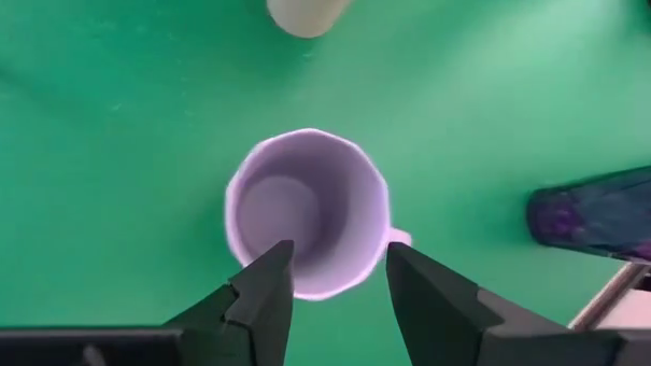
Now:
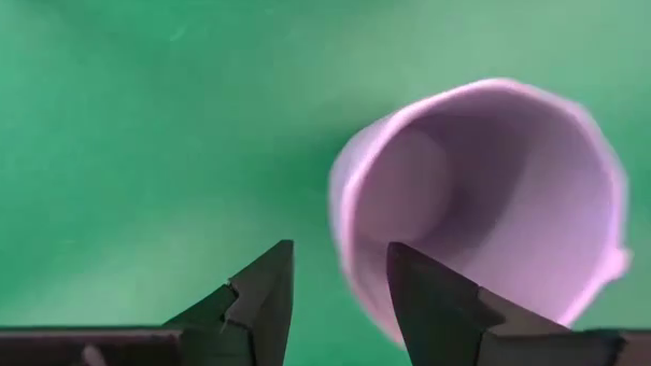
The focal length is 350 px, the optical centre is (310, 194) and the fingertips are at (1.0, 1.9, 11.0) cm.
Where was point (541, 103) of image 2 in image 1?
[336, 141]
